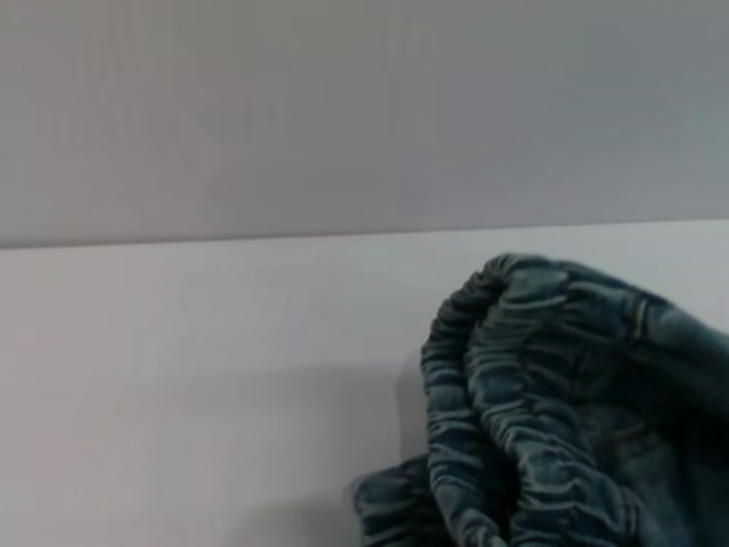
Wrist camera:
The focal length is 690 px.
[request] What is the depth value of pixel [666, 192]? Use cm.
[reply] about 33 centimetres
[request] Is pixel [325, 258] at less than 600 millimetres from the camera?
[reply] yes
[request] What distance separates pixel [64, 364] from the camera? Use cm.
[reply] about 28 centimetres
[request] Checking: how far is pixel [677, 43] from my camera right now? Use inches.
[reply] about 11 inches
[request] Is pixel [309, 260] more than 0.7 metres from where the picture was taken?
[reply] no
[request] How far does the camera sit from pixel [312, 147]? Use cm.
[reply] about 31 centimetres
